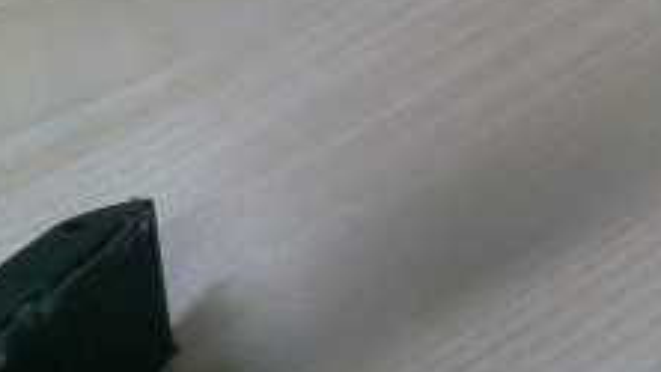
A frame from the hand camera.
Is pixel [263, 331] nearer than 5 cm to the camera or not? no
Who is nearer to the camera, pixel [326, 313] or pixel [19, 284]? Going with pixel [19, 284].
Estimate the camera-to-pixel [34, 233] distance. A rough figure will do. Roughly 12 cm from the viewpoint.
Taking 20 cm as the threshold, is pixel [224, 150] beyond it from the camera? no
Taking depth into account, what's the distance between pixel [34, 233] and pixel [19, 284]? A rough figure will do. That's roughly 5 cm.
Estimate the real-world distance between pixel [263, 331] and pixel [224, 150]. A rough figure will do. About 3 cm.
